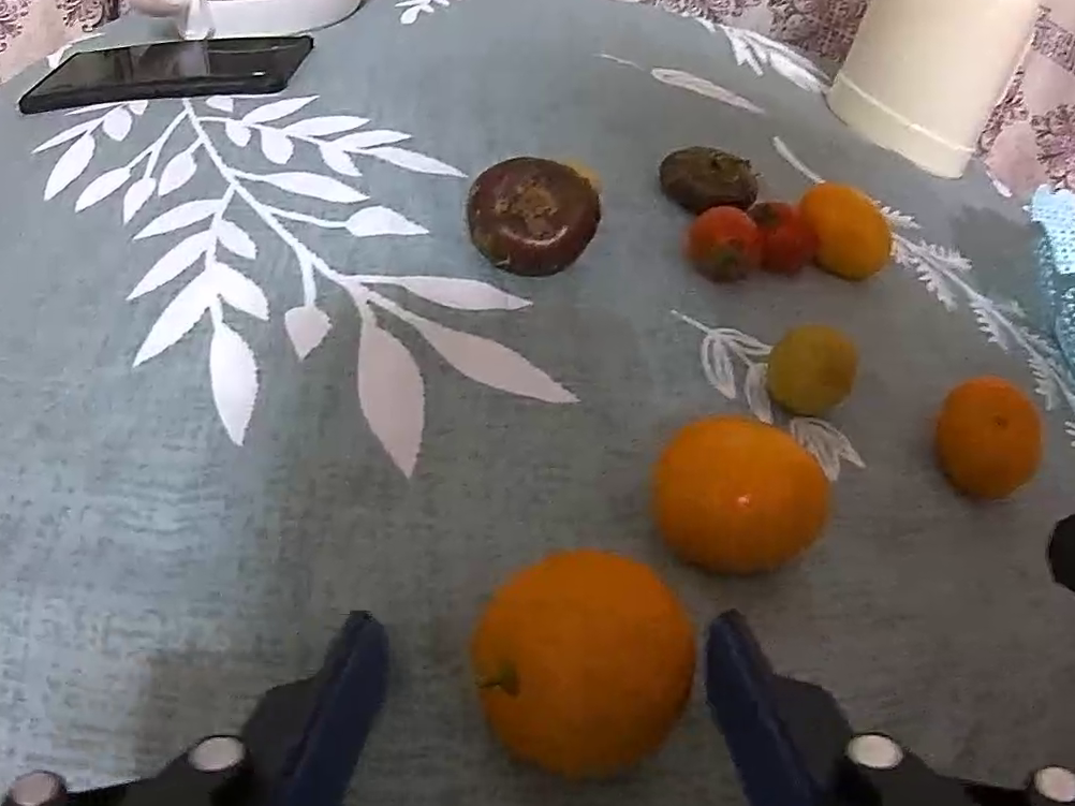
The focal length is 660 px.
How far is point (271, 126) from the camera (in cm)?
25.4
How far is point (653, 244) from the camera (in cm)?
23.8
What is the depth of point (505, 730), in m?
0.10
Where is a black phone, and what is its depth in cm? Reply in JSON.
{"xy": [222, 63], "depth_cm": 28.1}
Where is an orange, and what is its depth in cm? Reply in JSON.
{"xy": [586, 645], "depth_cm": 10.0}
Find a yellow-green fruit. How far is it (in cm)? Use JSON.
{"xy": [812, 369], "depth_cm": 18.1}
